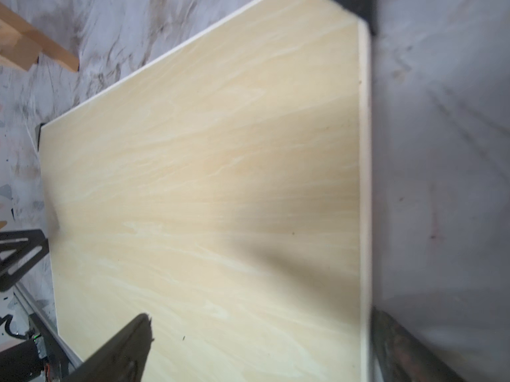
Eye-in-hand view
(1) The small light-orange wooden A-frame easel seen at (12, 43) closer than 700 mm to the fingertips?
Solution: yes
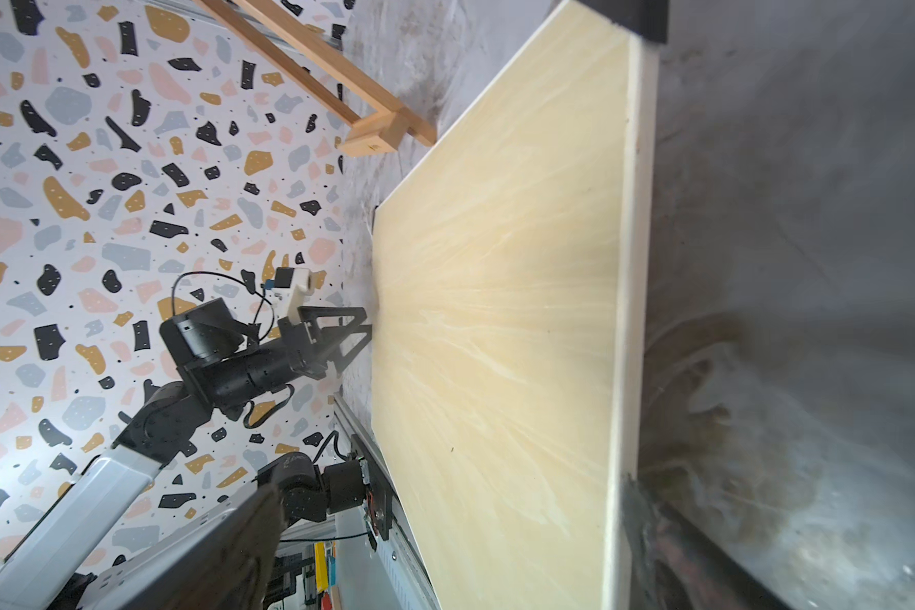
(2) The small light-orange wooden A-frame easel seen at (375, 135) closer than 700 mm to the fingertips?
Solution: yes
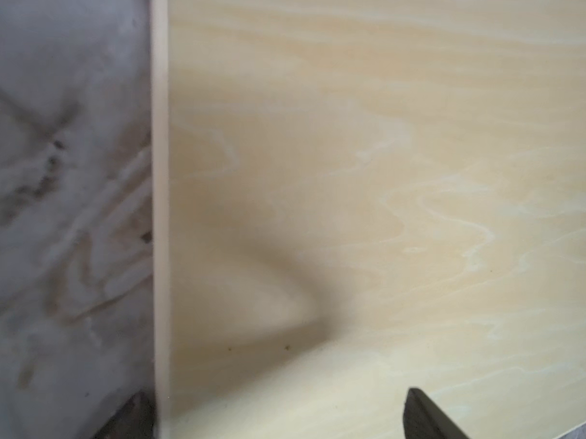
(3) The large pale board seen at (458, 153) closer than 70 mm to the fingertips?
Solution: no
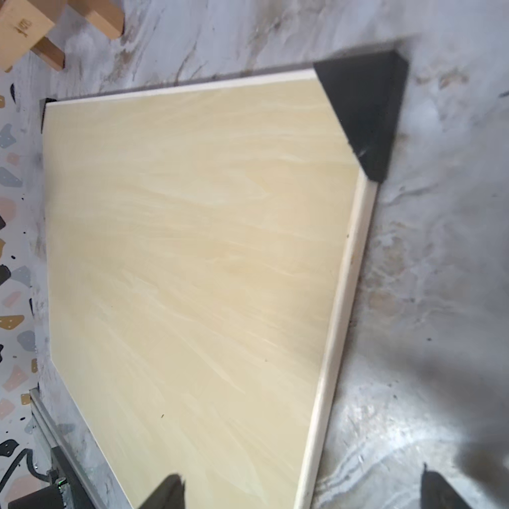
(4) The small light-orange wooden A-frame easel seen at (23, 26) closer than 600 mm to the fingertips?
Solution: yes
